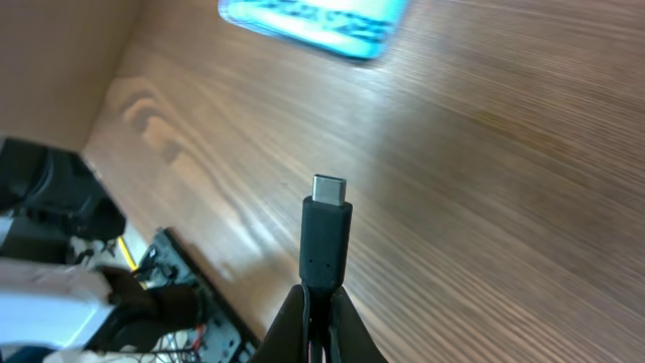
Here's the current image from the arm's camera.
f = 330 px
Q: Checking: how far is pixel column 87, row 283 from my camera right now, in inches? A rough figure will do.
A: 13 in.
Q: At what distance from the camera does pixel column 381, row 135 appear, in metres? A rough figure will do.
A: 0.36 m.
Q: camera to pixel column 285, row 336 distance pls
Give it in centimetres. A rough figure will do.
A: 6 cm.
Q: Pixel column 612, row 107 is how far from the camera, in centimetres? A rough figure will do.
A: 26 cm.
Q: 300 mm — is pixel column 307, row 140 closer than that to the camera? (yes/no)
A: No.
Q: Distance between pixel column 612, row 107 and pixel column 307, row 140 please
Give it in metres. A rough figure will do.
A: 0.29 m.
